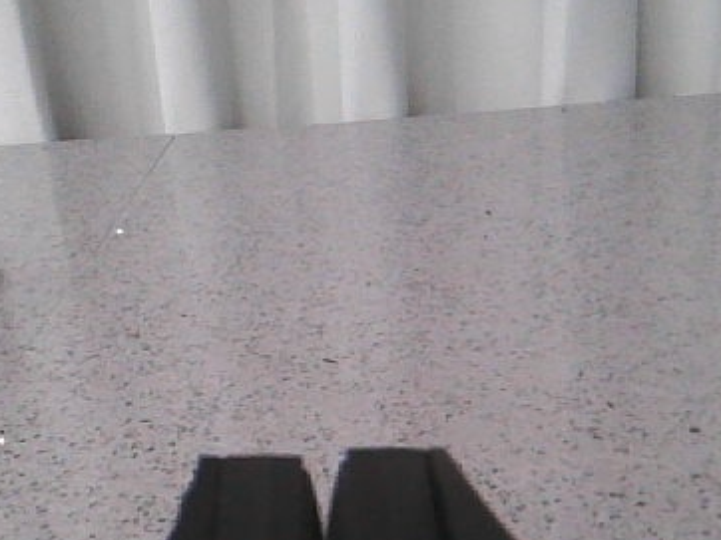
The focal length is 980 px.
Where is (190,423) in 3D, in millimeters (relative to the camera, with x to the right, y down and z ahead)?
(-58, 53, 333)

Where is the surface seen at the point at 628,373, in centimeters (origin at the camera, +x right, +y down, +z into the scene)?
(9.3, 3.6, 34.9)

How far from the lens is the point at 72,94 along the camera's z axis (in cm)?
71.4

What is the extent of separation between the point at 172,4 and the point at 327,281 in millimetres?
324

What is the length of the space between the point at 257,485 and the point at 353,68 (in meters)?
0.616

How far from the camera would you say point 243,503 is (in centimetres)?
9.7

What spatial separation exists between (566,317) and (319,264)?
123mm

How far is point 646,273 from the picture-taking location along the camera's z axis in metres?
0.424

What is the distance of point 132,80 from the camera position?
71.4 centimetres

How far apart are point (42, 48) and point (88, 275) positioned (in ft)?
0.990

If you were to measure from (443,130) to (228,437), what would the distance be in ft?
1.261

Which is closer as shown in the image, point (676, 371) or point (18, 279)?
point (676, 371)

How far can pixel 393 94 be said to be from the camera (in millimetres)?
703

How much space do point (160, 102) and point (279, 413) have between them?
0.427m

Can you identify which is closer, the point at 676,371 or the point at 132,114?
the point at 676,371

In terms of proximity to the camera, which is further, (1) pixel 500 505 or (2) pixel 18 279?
(2) pixel 18 279

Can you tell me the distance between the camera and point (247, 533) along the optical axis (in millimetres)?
92

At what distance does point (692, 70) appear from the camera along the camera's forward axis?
706 millimetres

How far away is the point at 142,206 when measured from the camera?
1.824 ft

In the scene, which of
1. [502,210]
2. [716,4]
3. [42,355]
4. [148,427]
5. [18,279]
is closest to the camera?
[148,427]

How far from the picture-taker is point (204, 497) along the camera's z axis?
98mm

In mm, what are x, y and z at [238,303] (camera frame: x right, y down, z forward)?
(-53, 15, 422)

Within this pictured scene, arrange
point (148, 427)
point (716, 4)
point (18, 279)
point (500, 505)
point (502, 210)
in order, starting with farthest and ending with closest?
point (716, 4), point (502, 210), point (18, 279), point (148, 427), point (500, 505)
